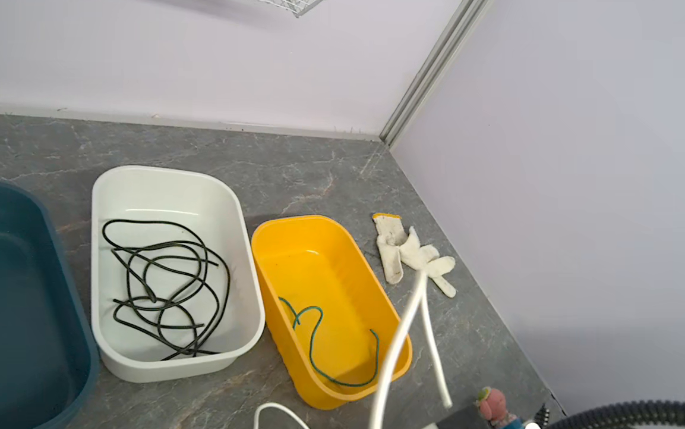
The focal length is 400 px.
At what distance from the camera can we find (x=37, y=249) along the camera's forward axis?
1.407 feet

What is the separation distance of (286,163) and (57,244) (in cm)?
40.9

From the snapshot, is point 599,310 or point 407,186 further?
point 407,186

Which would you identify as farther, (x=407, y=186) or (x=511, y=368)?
(x=407, y=186)

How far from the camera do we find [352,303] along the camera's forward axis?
594 millimetres

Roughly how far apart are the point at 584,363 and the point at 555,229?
0.763 ft

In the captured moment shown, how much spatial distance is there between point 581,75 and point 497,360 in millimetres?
483

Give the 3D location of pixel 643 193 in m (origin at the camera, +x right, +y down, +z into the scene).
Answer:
(0.485, -0.030, 0.630)

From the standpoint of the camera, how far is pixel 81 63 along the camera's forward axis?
1.911ft

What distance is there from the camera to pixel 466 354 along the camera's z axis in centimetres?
65.5

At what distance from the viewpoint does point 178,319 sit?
467 millimetres

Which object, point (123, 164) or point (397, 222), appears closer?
point (123, 164)

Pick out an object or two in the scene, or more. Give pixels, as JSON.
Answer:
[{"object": "cable", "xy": [395, 344]}]

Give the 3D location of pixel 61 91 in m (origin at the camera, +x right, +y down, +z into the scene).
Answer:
(-0.398, -0.160, 0.595)

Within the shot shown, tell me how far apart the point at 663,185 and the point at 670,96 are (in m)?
0.125

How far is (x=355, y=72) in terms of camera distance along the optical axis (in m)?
0.836

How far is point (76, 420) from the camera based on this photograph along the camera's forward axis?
14.45 inches

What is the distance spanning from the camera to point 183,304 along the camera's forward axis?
0.481 m
